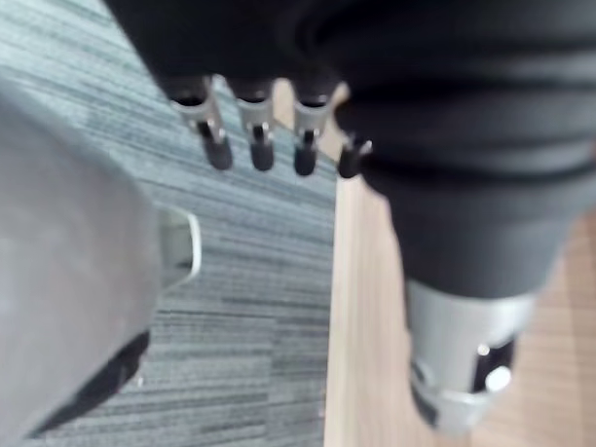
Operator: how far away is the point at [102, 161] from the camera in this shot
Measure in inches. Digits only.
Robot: 3.1
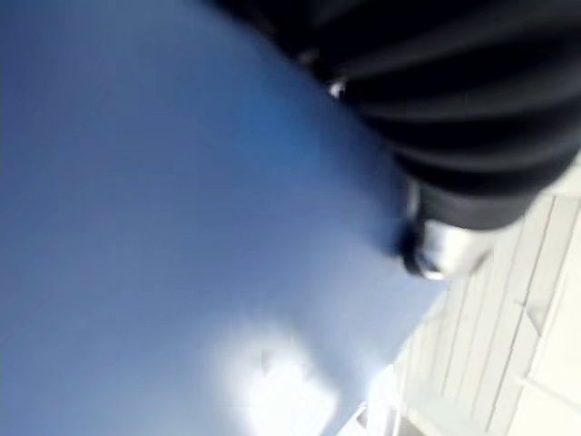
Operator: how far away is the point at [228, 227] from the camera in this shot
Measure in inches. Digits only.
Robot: 3.6
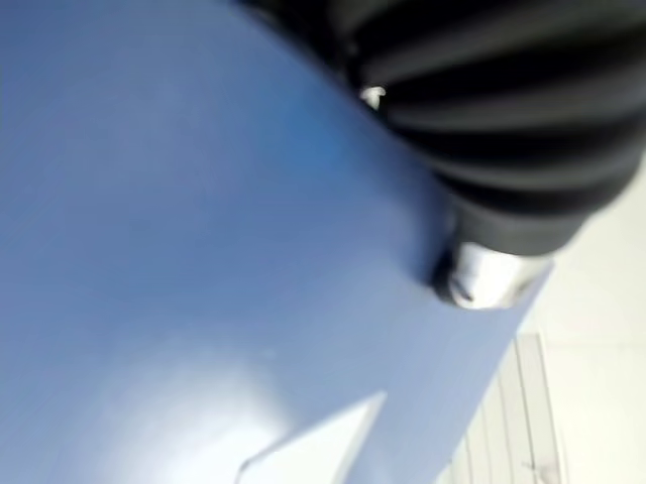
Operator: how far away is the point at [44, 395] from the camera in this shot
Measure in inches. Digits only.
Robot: 1.8
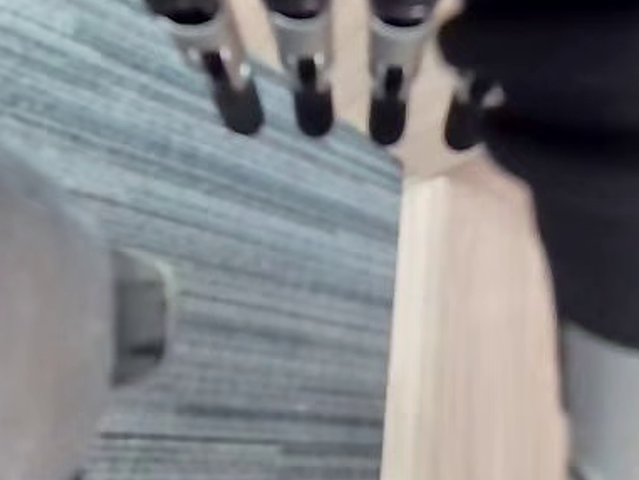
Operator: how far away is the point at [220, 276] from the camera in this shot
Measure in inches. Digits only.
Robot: 18.8
